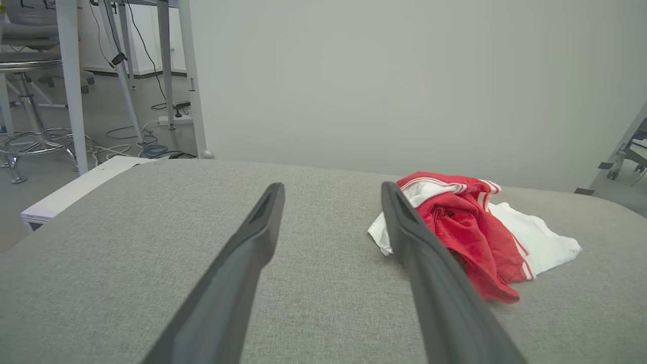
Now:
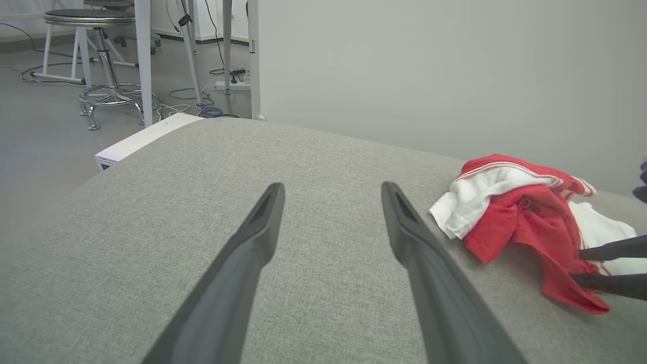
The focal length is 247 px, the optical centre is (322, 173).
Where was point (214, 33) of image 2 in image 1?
[152, 67]
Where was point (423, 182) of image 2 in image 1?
[363, 203]
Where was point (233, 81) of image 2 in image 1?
[178, 115]
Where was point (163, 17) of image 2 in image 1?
[94, 54]
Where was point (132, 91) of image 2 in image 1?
[63, 135]
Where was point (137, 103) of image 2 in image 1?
[69, 148]
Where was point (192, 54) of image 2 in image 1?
[129, 91]
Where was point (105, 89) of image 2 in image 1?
[31, 136]
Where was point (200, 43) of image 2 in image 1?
[139, 78]
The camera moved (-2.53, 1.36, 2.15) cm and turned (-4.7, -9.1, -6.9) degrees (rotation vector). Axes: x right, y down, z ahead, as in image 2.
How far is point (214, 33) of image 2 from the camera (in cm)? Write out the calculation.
Match in image 1: (152, 67)
Lens distortion: small
With the camera's turn undone = (152, 67) rotated by (4.7, 9.1, 6.9) degrees = (213, 36)
Parallax in y = 36 - 33 = 3 px, too small to triangulate
Estimated depth ≈ 279.8 cm
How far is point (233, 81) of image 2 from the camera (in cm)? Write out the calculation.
Match in image 1: (178, 115)
Lens distortion: small
With the camera's turn undone = (178, 115) rotated by (4.7, 9.1, 6.9) degrees = (232, 84)
Parallax in y = 84 - 81 = 3 px, too small to triangulate
Estimated depth ≈ 171.6 cm
